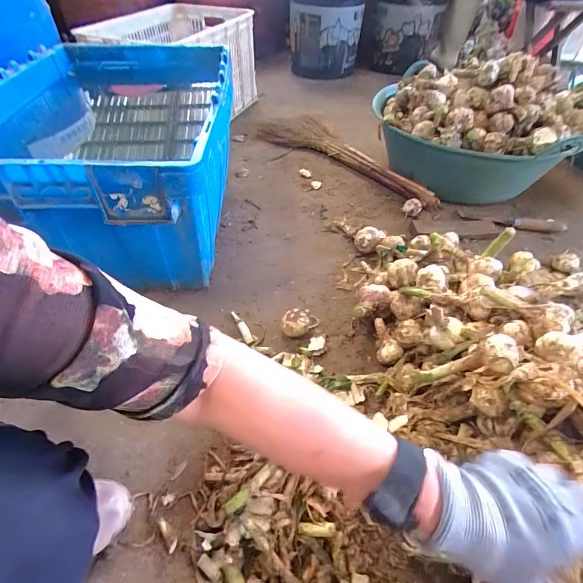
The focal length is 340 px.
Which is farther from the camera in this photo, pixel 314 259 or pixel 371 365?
pixel 314 259

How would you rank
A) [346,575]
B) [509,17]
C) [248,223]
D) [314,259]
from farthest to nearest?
[509,17], [248,223], [314,259], [346,575]

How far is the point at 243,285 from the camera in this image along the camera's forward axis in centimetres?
74.0

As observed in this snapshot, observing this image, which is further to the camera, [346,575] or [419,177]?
[419,177]

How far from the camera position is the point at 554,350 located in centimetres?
41.8

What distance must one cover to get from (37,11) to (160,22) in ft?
1.779

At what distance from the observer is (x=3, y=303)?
0.156m

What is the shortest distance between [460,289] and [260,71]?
1861 mm

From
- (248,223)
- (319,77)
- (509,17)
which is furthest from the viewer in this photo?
(509,17)

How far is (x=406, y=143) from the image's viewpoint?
2.888 feet

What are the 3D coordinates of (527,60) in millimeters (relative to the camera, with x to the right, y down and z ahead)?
(554, -542, 802)

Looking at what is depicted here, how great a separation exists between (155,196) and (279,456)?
15.75 inches

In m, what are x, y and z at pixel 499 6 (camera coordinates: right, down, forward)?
(1.077, -1.476, 1.772)

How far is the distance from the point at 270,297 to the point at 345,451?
0.494 metres

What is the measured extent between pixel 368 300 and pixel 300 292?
0.160 metres

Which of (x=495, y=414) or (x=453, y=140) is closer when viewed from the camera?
(x=495, y=414)

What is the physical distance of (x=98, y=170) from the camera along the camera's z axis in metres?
0.464

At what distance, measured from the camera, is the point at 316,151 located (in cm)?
115.9

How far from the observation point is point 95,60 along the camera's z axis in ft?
2.977

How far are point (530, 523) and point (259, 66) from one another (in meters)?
2.252

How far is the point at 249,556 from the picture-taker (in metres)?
0.423

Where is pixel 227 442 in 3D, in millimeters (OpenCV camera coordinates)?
(-95, 223, 505)

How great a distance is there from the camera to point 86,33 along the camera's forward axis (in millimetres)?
1010
